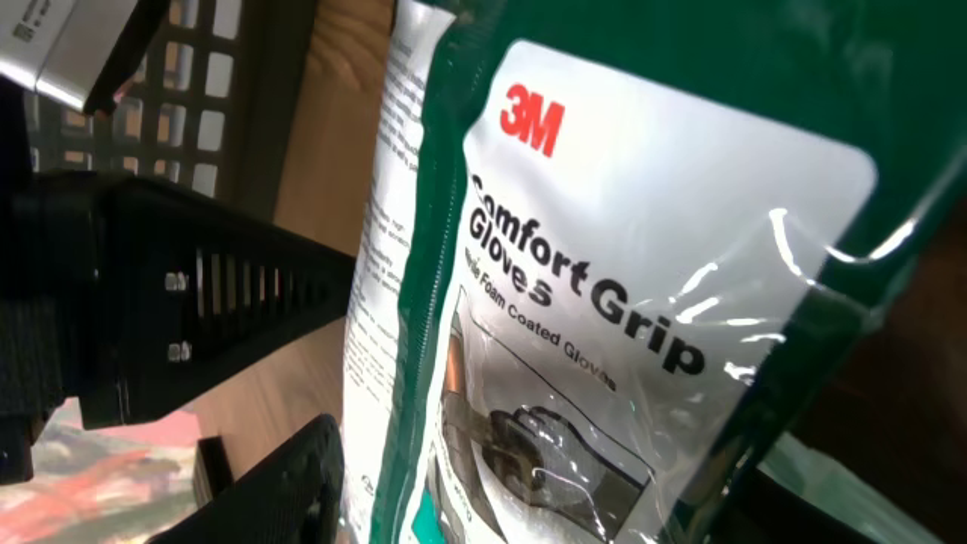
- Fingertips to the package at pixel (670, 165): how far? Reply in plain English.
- Approximately 6.3 cm.
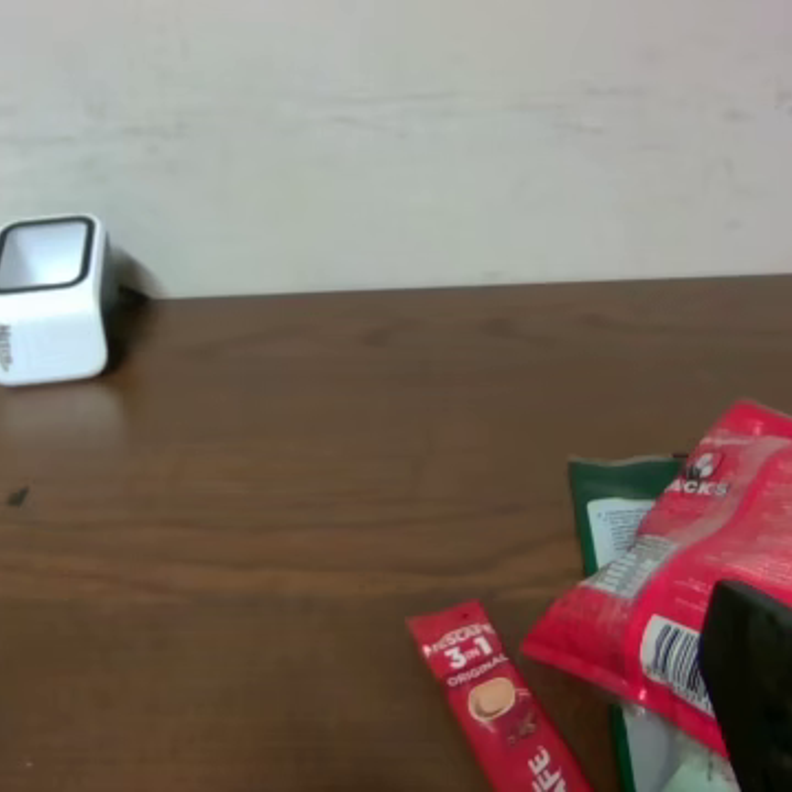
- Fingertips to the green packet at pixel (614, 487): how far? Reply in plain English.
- Approximately 31.3 cm.
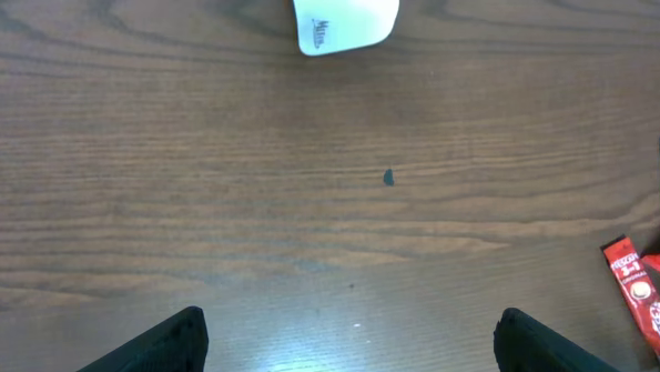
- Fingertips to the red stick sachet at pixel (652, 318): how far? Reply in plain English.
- Approximately 40.8 cm.
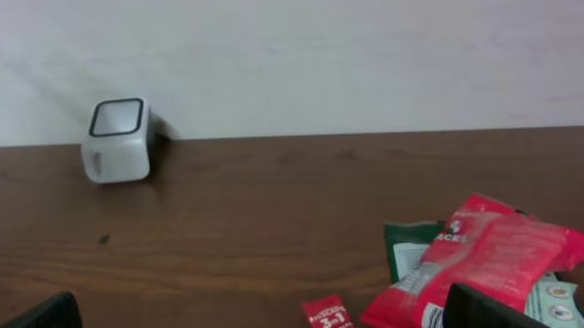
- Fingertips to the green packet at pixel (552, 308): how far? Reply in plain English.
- Approximately 24.8 cm.
